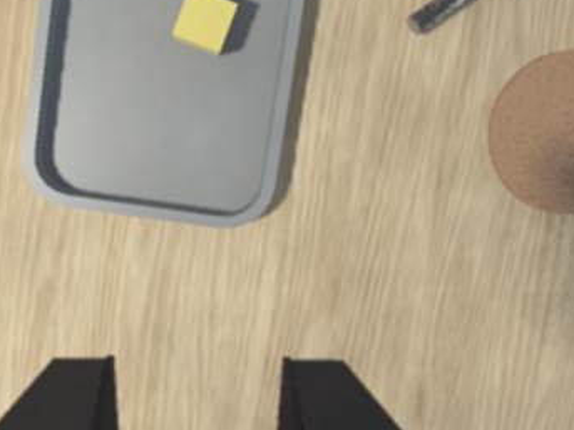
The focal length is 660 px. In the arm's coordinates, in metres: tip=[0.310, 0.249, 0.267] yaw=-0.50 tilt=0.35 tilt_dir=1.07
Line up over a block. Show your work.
Block: at (205, 20)
Where the gripper would land: (199, 187)
Offset right in the image ≈ 0.002 m
Offset up in the image ≈ 0.086 m
Image right, in the arm's axes = (cos(yaw), sin(yaw)) = (cos(-0.50), sin(-0.50)) = (0.878, -0.479)
Image up, in the arm's axes = (-sin(yaw), cos(yaw)) = (0.479, 0.878)
Move = offset right × image right + offset up × image up = 0.002 × (0.878, -0.479) + 0.086 × (0.479, 0.878) = (0.043, 0.075) m
Goal = tip + move = (0.310, 0.249) + (0.043, 0.075) = (0.353, 0.324) m
Length of the move = √(0.043² + 0.075²) = 0.086 m
Already lined up (within 0.02 m)? 0.086 ≥ 0.02, so no
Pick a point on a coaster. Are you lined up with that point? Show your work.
Coaster: at (571, 131)
Where the gripper would land: (199, 187)
Offset right in the image ≈ 0.202 m
Offset up in the image ≈ 0.034 m
Image right, in the arm's axes = (cos(yaw), sin(yaw)) = (cos(-0.50), sin(-0.50)) = (0.878, -0.479)
Image up, in the arm's axes = (-sin(yaw), cos(yaw)) = (0.479, 0.878)
Move = offset right × image right + offset up × image up = 0.202 × (0.878, -0.479) + 0.034 × (0.479, 0.878) = (0.194, -0.067) m
Goal = tip + move = (0.310, 0.249) + (0.194, -0.067) = (0.504, 0.182) m
Length of the move = √(0.194² + (-0.067)²) = 0.205 m
Lined up (within 0.02 m)? 0.205 ≥ 0.02, so no
